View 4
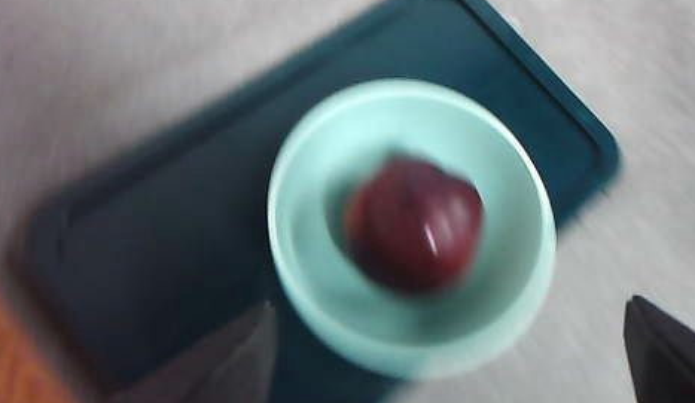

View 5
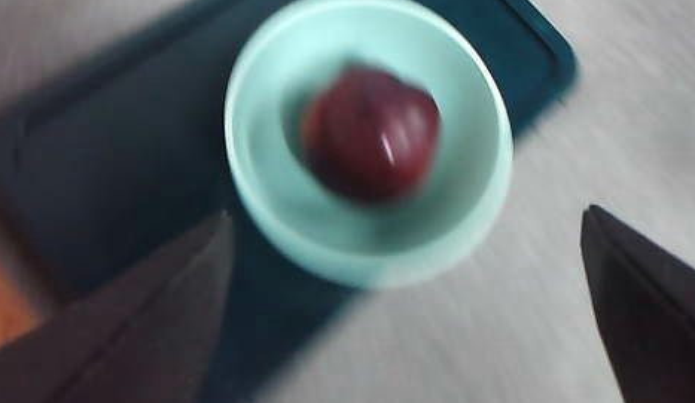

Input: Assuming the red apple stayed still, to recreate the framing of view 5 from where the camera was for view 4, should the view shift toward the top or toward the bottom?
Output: Toward the bottom.
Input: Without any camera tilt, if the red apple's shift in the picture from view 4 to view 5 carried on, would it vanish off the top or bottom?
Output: Top.
